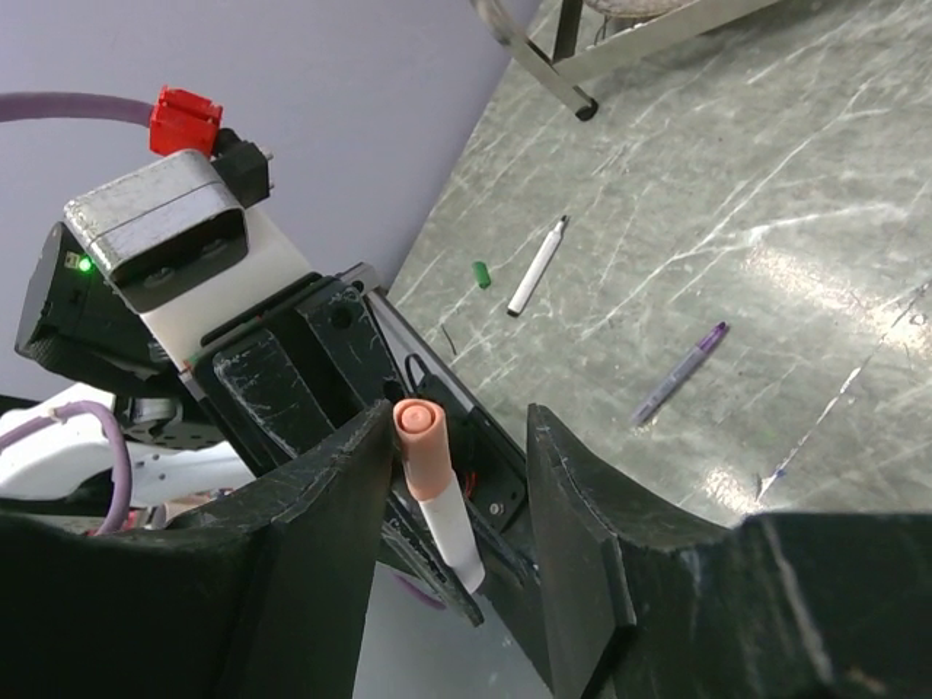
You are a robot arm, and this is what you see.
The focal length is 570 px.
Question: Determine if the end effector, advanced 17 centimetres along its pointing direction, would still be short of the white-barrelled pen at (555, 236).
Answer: yes

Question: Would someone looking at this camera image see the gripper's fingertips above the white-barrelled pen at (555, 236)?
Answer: no

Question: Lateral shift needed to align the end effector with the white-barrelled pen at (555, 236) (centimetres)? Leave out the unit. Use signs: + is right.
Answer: 7.9

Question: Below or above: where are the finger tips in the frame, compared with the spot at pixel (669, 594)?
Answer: above

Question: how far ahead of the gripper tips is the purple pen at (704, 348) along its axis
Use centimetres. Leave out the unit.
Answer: 19.3

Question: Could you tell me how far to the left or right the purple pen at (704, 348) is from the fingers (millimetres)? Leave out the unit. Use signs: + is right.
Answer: 174

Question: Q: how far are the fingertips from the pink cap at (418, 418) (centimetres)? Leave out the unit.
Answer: 1.7

